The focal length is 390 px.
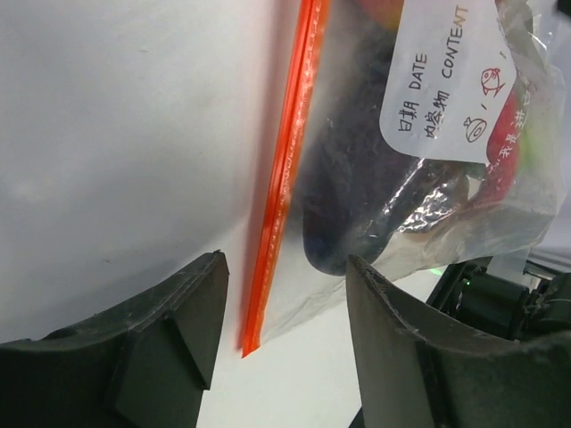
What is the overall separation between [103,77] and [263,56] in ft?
0.218

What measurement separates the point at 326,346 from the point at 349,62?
7.07 inches

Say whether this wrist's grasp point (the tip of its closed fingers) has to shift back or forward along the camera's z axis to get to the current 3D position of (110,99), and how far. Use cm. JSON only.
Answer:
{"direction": "back", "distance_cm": 2.5}

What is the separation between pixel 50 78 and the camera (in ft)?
0.367

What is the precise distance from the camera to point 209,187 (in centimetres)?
15.9

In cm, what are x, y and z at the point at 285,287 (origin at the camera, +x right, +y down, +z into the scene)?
(0.0, 3.9, 20.4)

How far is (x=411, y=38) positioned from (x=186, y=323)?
123 mm

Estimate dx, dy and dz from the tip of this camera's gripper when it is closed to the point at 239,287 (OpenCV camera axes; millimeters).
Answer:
(-22, 17, 35)

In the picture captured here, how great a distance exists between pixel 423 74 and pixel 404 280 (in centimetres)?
21.1

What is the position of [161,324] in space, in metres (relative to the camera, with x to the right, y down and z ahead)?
(-0.026, 0.023, 0.082)

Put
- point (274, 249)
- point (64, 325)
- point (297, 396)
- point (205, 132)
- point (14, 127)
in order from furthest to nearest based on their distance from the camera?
point (297, 396) → point (274, 249) → point (205, 132) → point (64, 325) → point (14, 127)

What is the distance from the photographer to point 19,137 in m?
0.110

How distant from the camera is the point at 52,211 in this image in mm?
120

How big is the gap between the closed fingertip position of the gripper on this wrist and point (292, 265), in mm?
53

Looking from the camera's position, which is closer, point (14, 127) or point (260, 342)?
point (14, 127)

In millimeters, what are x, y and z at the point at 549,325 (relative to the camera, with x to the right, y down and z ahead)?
(227, 96, 322)

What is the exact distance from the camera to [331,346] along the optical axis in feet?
0.848

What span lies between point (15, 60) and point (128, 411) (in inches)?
3.79

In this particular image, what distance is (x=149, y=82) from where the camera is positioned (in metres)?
0.132

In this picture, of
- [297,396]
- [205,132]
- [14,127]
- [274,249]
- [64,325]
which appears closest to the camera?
[14,127]

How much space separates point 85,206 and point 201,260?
0.041 meters

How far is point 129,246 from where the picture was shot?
0.462 ft

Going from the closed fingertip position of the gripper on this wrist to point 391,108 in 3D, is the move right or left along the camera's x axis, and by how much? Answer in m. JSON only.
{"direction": "right", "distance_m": 0.041}

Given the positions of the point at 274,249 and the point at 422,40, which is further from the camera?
the point at 274,249

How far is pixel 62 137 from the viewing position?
0.386ft

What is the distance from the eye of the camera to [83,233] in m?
0.128
